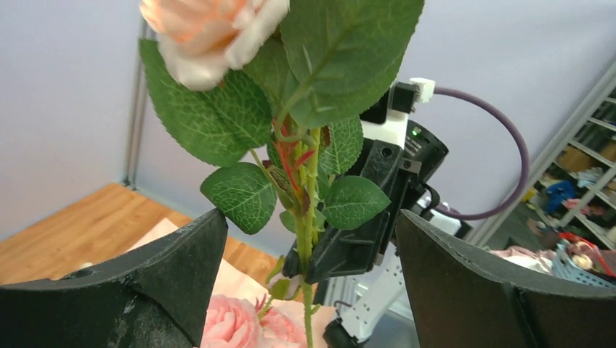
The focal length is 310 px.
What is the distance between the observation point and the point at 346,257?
0.718 feet

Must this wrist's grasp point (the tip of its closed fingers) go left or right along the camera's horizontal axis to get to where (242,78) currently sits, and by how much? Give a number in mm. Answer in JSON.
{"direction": "left", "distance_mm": 24}

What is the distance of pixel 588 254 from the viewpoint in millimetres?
902

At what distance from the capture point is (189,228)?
11.1 cm

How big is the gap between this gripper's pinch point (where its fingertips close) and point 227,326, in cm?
12.1

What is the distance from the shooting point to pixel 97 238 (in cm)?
77.8

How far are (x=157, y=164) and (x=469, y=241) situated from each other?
951mm

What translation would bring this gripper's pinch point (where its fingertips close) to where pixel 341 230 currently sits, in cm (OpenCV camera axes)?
(1.9, 1.6, 4.8)

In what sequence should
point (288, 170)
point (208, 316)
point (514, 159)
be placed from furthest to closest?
1. point (514, 159)
2. point (208, 316)
3. point (288, 170)

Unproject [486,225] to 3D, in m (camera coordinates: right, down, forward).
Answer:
(0.449, 0.125, 0.811)

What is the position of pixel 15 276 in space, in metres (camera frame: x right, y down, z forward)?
(-0.607, 0.203, 0.632)

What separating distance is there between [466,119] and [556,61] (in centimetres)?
20.6

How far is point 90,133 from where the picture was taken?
0.80 metres

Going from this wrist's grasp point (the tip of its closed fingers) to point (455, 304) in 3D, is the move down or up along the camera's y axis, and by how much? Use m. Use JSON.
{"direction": "down", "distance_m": 0.019}

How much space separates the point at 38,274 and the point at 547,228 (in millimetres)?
5181

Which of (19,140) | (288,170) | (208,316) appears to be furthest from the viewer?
(19,140)

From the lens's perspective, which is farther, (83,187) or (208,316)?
(83,187)

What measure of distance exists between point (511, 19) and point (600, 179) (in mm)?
4650

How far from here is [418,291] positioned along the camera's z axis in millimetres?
118

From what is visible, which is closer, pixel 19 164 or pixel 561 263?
pixel 19 164

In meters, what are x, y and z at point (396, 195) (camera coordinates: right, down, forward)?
(0.065, 0.014, 0.246)

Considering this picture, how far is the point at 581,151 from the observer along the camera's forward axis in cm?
437.8

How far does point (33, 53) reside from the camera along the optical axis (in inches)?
22.91

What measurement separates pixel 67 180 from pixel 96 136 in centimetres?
13.0

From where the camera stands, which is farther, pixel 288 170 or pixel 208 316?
pixel 208 316

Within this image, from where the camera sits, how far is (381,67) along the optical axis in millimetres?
93

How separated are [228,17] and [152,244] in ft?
0.23
